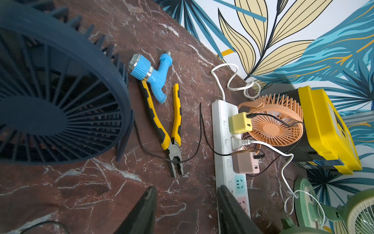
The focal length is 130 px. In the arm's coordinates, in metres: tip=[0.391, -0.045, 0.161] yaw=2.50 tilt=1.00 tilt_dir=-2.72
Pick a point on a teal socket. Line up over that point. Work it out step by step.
Teal socket: at (239, 182)
Where the gripper would land: (130, 179)
Offset right in the picture ~ 0.237 m
Offset up in the picture ~ -0.013 m
Picture right, in the arm's axes = (cos(yaw), sin(yaw)) = (cos(2.50), sin(2.50)) = (-0.801, 0.598)
Picture up, in the arm's axes = (-sin(yaw), cos(yaw)) = (-0.598, -0.801)
Move = offset right * picture right + offset up * picture up = 0.237 * (-0.801, 0.598) + (-0.013) * (-0.598, -0.801) = (-0.182, 0.152) m
Target = tip + move = (0.391, -0.045) + (-0.182, 0.152) = (0.209, 0.107) m
Distance to move = sqrt((-0.182)**2 + 0.152**2) = 0.237 m
Lined up before the move (within 0.02 m)? 0.237 >= 0.02, so no
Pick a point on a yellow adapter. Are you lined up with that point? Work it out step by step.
Yellow adapter: at (239, 122)
Where the gripper would land: (130, 179)
Offset right in the picture ~ 0.208 m
Offset up in the picture ~ 0.107 m
Picture right, in the arm's axes = (cos(yaw), sin(yaw)) = (cos(2.50), sin(2.50)) = (-0.801, 0.598)
Picture up, in the arm's axes = (-sin(yaw), cos(yaw)) = (-0.598, -0.801)
Move = offset right * picture right + offset up * picture up = 0.208 * (-0.801, 0.598) + 0.107 * (-0.598, -0.801) = (-0.231, 0.039) m
Target = tip + move = (0.391, -0.045) + (-0.231, 0.039) = (0.160, -0.006) m
Distance to move = sqrt((-0.231)**2 + 0.039**2) = 0.234 m
Lined up (within 0.02 m)? 0.234 >= 0.02, so no
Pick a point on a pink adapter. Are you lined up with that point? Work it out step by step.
Pink adapter: at (246, 163)
Where the gripper would land: (130, 179)
Offset right in the picture ~ 0.214 m
Offset up in the picture ~ 0.024 m
Picture right, in the arm's axes = (cos(yaw), sin(yaw)) = (cos(2.50), sin(2.50)) = (-0.801, 0.598)
Picture up, in the arm's axes = (-sin(yaw), cos(yaw)) = (-0.598, -0.801)
Move = offset right * picture right + offset up * picture up = 0.214 * (-0.801, 0.598) + 0.024 * (-0.598, -0.801) = (-0.186, 0.109) m
Target = tip + move = (0.391, -0.045) + (-0.186, 0.109) = (0.205, 0.064) m
Distance to move = sqrt((-0.186)**2 + 0.109**2) = 0.216 m
Lined up (within 0.02 m)? 0.216 >= 0.02, so no
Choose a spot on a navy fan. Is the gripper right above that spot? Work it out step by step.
Navy fan: at (50, 101)
Where the gripper would land: (130, 179)
Offset right in the picture ~ -0.091 m
Offset up in the picture ~ 0.057 m
Picture right, in the arm's axes = (cos(yaw), sin(yaw)) = (cos(2.50), sin(2.50)) = (-0.801, 0.598)
Picture up, in the arm's axes = (-sin(yaw), cos(yaw)) = (-0.598, -0.801)
Move = offset right * picture right + offset up * picture up = -0.091 * (-0.801, 0.598) + 0.057 * (-0.598, -0.801) = (0.039, -0.100) m
Target = tip + move = (0.391, -0.045) + (0.039, -0.100) = (0.430, -0.145) m
Distance to move = sqrt(0.039**2 + (-0.100)**2) = 0.107 m
Lined up (within 0.02 m)? 0.107 >= 0.02, so no
